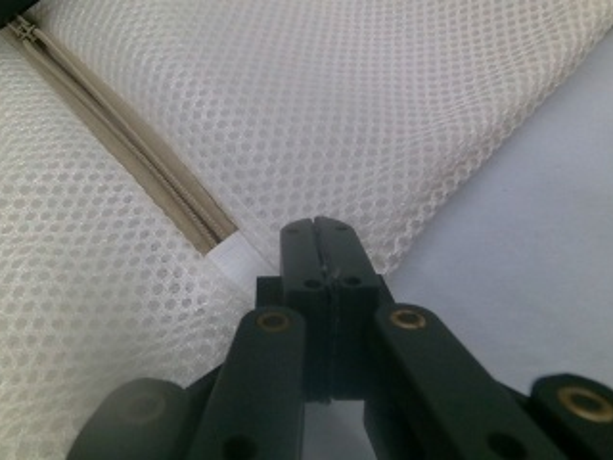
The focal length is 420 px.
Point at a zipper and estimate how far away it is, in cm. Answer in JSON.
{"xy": [138, 148], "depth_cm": 11.7}
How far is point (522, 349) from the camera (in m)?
0.110
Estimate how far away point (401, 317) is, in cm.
6.8
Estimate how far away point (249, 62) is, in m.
0.139
